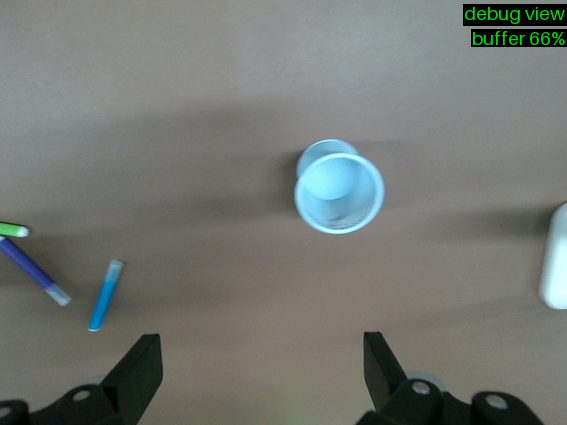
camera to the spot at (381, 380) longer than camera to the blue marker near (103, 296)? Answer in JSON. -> {"result": false}
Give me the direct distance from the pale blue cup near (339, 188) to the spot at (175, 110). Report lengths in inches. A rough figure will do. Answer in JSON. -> {"result_in": 9}
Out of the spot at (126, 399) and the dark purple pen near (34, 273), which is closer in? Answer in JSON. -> {"result": "spot at (126, 399)"}
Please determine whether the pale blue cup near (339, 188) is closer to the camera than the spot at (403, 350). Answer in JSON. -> {"result": true}
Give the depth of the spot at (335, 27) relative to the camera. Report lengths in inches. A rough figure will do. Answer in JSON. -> {"result_in": 15}
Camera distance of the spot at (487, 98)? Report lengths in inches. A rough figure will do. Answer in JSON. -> {"result_in": 16}
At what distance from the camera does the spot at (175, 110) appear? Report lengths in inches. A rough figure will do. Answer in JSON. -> {"result_in": 17}
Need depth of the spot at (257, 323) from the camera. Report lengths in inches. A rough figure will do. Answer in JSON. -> {"result_in": 21}
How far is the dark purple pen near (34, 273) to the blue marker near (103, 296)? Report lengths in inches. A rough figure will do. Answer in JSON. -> {"result_in": 4}
